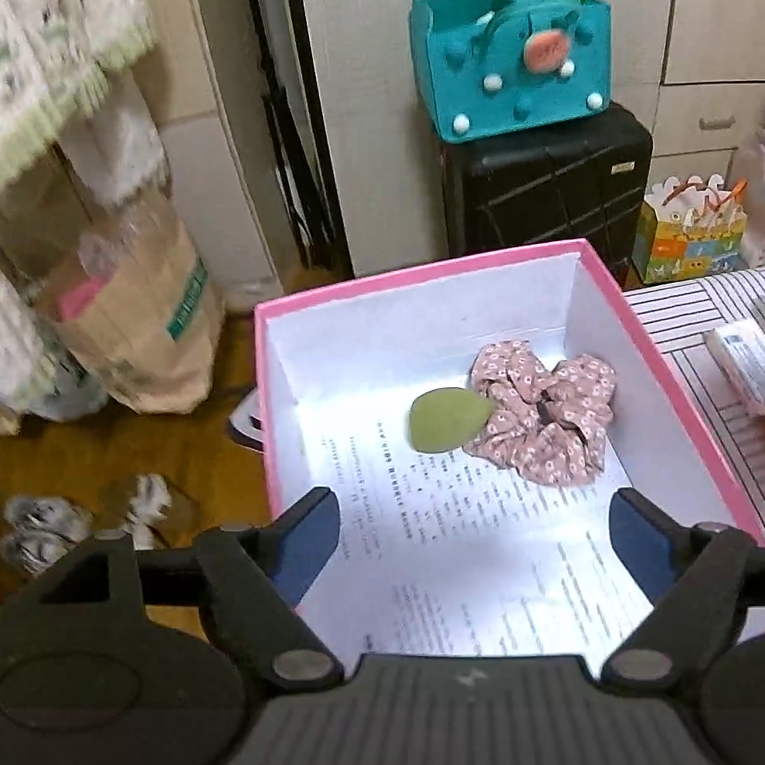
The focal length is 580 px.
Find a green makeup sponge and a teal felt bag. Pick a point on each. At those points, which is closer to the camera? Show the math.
Green makeup sponge: pixel (448, 419), depth ~ 35.7 cm
Teal felt bag: pixel (512, 68), depth ~ 76.9 cm
Compare the depths: 35.7 < 76.9
Closer to the camera: green makeup sponge
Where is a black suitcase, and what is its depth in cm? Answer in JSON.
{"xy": [547, 184], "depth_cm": 88.6}
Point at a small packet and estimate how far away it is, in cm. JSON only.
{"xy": [744, 358], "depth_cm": 39.9}
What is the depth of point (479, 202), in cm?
88.2
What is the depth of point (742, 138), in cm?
120.2
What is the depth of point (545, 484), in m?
0.358
